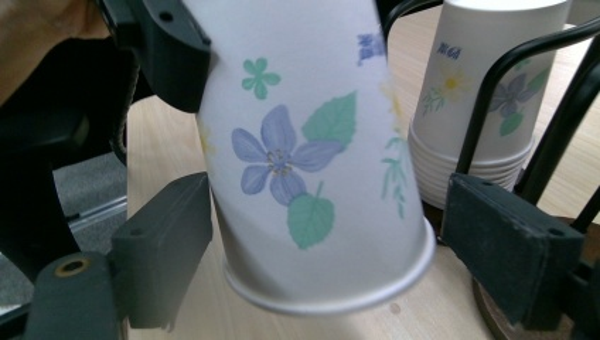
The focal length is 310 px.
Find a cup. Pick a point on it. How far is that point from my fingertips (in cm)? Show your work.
Where the fingertips would meet: at (323, 187), depth ≈ 11.2 cm
Cup: at (327, 233), depth ≈ 7.7 cm
Forward = object depth - fingertip depth = 7.7 - 11.2 = -3.5 cm
Right of the fingertips ≈ -0.2 cm
Down from the fingertips ≈ 0.9 cm
Distance = sqrt(forward^2 + right^2 + down^2) = sqrt((-3.5)^2 + (-0.2)^2 + 0.9^2) = 3.6 cm
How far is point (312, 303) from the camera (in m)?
0.080
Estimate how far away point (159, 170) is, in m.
0.307
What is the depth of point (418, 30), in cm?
48.8
